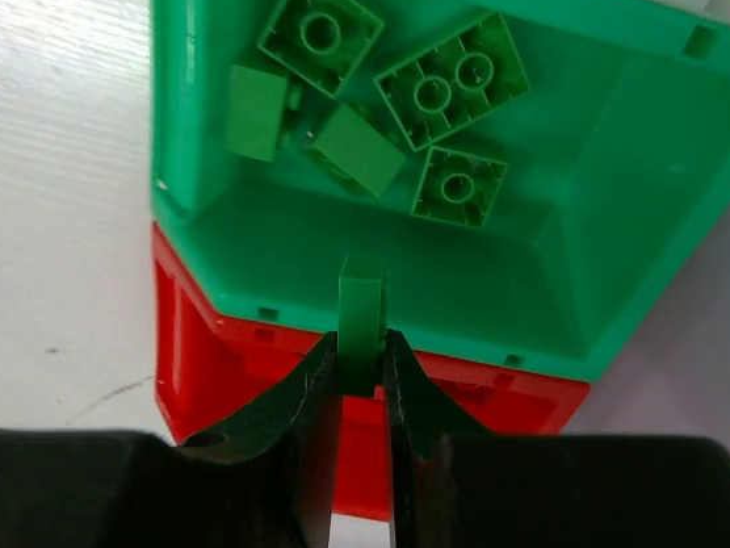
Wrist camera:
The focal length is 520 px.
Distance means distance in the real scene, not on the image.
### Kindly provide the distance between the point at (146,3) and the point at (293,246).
10.4 centimeters.

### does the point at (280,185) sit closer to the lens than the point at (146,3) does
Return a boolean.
False

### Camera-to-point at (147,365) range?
30.8 centimeters.

